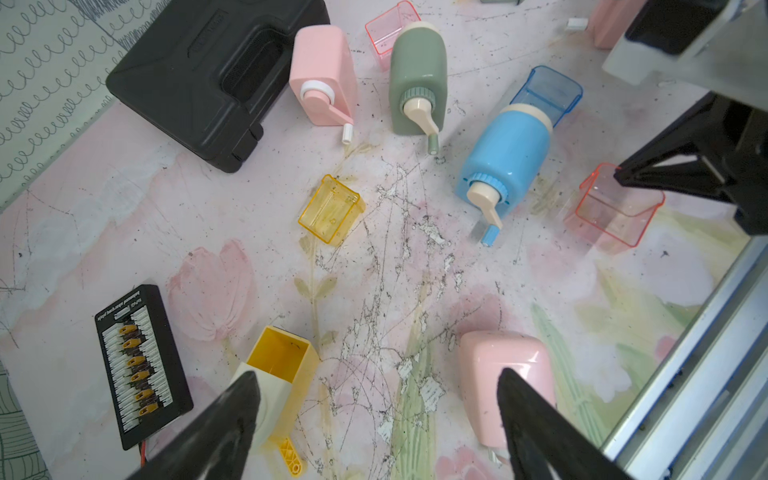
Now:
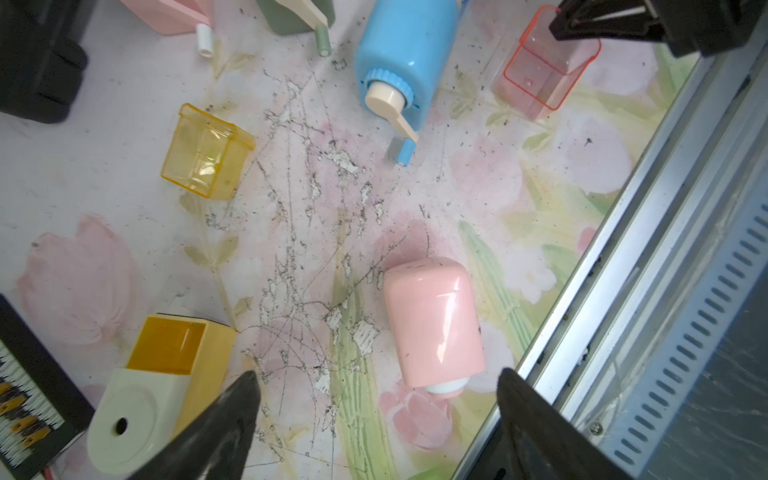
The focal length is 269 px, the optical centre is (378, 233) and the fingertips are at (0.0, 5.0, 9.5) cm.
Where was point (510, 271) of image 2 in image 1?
[581, 362]
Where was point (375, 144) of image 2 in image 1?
[461, 224]
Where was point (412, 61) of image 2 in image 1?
[510, 171]
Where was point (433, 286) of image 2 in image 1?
[514, 353]
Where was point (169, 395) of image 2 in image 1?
[276, 397]
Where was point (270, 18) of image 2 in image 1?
[395, 123]
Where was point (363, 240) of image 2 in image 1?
[441, 302]
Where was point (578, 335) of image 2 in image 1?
[657, 450]
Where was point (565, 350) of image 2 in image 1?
[643, 464]
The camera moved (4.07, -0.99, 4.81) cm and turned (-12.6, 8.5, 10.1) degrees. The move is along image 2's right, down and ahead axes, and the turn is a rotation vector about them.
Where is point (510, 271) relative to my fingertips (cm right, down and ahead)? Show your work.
In image 1: (581, 362)
Lens distortion: small
Without the rotation = (581, 362) rotated by (12.6, -8.5, -10.1) degrees = (526, 259)
Disparity in x = 526 - 510 = 16 px
Pixels from centre = 526 - 378 = 148 px
Depth = (focal length * move right - pixels from centre * move ahead) / disparity = (269 * 4.07 - 148 * 4.81) / 16 = (1094.83 - 711.88) / 16 = 382.95 / 16 = 23.9 cm
Right of the camera: about 11.7 cm
Down from the camera: about 3.1 cm
Offset = (right, down, depth) - fingertips = (11.7, 3.1, 23.9) - (0.0, 5.0, 9.5) = (11.7, -1.9, 14.4) cm
If I closed now, would that point be between the fingertips? no
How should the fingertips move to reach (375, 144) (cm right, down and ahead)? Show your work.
In image 1: (461, 224)
Lens distortion: small
Without the rotation = (461, 224) rotated by (12.6, -8.5, -10.1) degrees = (413, 154)
Disparity in x = 413 - 375 = 38 px
Pixels from centre = 413 - 378 = 35 px
Depth = (focal length * move right - pixels from centre * move ahead) / disparity = (269 * 4.07 - 35 * 4.81) / 38 = (1094.83 - 168.35) / 38 = 926.48 / 38 = 24.4 cm
Right of the camera: about -0.3 cm
Down from the camera: about -7.5 cm
Offset = (right, down, depth) - fingertips = (-0.3, -7.5, 24.4) - (0.0, 5.0, 9.5) = (-0.3, -12.5, 14.9) cm
If I closed now, would that point be between the fingertips? no
